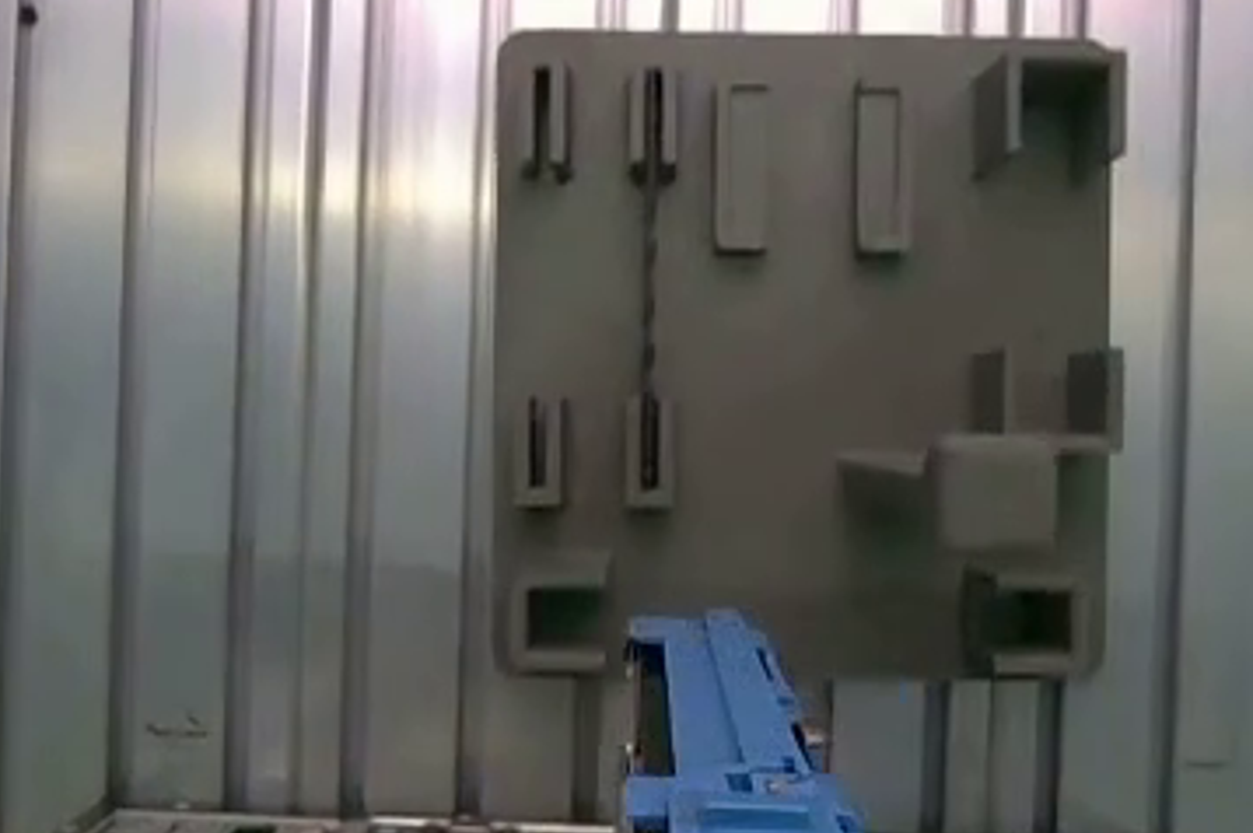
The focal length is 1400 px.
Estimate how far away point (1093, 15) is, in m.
0.481
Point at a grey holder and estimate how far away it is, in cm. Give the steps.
Pixel: (806, 376)
Edges: (808, 36), (808, 677)
Size in the image = 677 - 36 = 641 px
Real size ≈ 21.6 cm
Distance from the camera = focal length · real size / size in the image = 1400 · 21.6 / 641 = 47.2 cm
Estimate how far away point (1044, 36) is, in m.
0.479
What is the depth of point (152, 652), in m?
0.474
